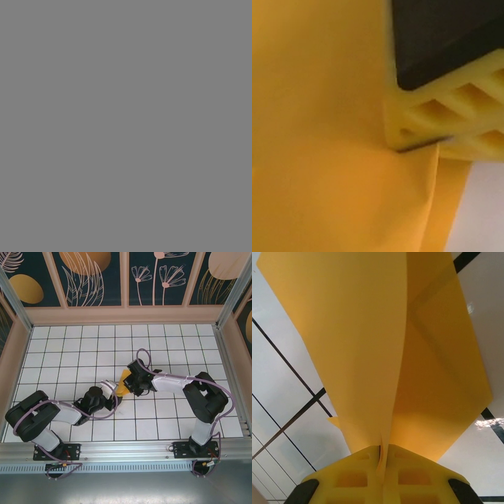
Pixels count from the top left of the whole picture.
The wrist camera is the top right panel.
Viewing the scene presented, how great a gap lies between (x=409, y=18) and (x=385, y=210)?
0.06 metres

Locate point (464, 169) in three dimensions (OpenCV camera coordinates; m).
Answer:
(0.029, 0.015, 0.163)

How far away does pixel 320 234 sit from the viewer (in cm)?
14.1

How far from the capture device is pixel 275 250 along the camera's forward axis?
137 mm

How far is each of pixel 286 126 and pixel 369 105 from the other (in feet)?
0.10

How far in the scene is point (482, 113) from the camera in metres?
0.10

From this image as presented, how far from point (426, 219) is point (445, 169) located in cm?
2.4

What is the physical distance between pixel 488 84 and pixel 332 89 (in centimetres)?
9.2

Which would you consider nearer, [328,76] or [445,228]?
[445,228]

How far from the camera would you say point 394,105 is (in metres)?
0.11

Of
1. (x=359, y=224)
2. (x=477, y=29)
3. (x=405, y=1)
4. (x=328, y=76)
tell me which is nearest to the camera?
(x=477, y=29)

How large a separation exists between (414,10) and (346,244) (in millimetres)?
71

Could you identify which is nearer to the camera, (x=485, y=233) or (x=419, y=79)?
(x=419, y=79)

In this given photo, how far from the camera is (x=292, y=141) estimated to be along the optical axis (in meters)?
0.16

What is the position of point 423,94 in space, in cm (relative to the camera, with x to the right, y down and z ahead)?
(0.9, -0.7, 10.1)

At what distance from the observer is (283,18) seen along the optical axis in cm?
19.8

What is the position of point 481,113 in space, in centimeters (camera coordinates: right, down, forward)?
(2.2, -0.3, 10.4)

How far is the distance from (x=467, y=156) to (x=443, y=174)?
3.4cm

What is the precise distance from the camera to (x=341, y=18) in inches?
7.90

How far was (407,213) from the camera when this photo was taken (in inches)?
5.65

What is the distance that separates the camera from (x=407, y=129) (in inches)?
4.71

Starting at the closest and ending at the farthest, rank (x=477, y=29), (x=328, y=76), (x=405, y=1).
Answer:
(x=477, y=29)
(x=405, y=1)
(x=328, y=76)

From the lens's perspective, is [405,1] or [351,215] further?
[351,215]
